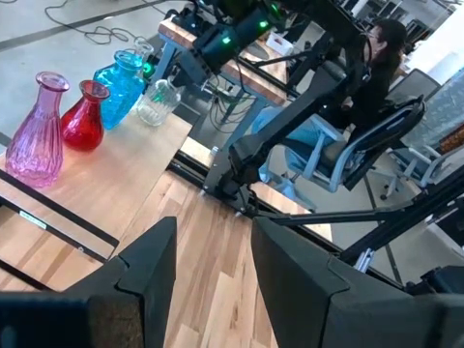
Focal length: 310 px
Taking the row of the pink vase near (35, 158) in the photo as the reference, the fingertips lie below it.
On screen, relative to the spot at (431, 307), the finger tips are higher.
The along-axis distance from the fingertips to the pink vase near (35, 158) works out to 276mm.
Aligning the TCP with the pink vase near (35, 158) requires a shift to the left.
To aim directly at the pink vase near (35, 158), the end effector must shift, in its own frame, down.
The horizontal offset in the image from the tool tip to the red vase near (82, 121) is 173mm left.
